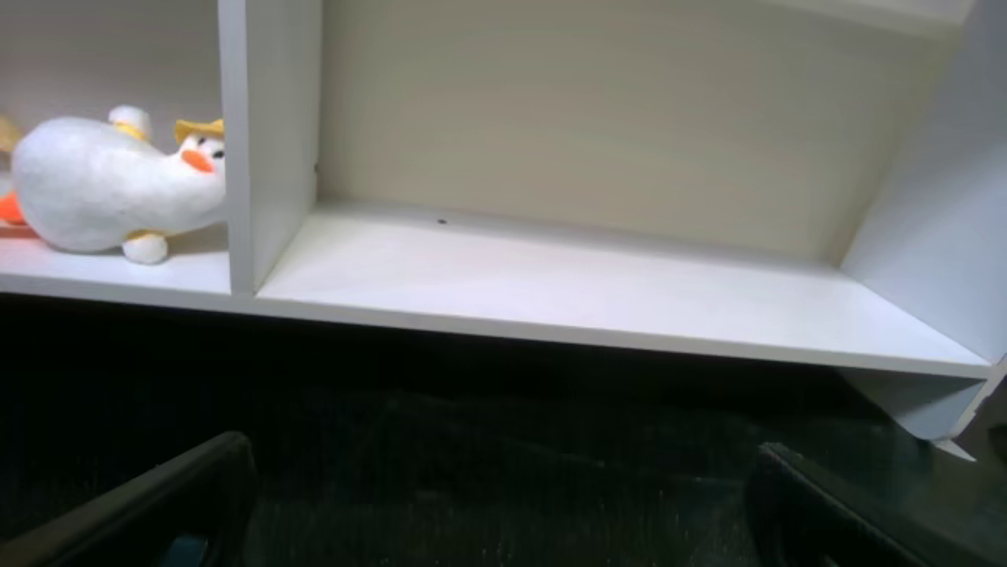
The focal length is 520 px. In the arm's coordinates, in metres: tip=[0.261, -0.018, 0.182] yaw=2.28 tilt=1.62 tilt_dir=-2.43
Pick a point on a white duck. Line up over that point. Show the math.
White duck: pixel (110, 194)
Going straight down, the gripper lands: below the picture
Error right in the picture: about -0.224 m
Error up in the picture: about 0.206 m
Picture right, in the arm's axes = (cos(yaw), sin(yaw)) = (cos(2.28), sin(2.28)) = (-0.651, 0.759)
Picture up, in the arm's axes = (-sin(yaw), cos(yaw)) = (-0.759, -0.651)
Move = error right * picture right + error up * picture up = -0.224 * (-0.651, 0.759) + 0.206 * (-0.759, -0.651) = (-0.011, -0.304) m
Target = tip + move = (0.261, -0.018) + (-0.011, -0.304) = (0.250, -0.322) m
Distance to move = sqrt((-0.011)^2 + (-0.304)^2) = 0.304 m
Lined up already (within 0.02 m)? 0.304 >= 0.02, so no
